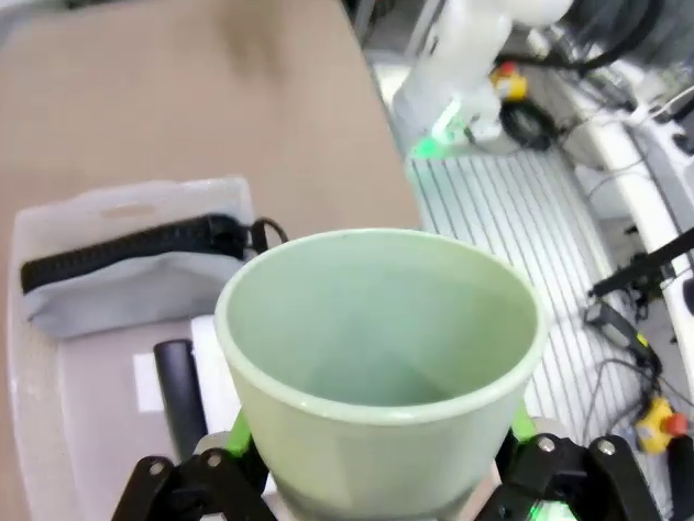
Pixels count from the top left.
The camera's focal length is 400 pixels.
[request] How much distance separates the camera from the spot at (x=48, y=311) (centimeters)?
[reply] around 24.8 centimeters
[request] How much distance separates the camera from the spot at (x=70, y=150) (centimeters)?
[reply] around 39.8 centimeters
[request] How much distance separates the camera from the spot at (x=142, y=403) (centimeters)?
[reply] around 30.7 centimeters
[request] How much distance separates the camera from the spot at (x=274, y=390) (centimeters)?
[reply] around 6.7 centimeters
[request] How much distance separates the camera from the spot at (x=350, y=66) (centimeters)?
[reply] around 55.9 centimeters
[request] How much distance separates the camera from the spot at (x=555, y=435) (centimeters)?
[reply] around 9.1 centimeters
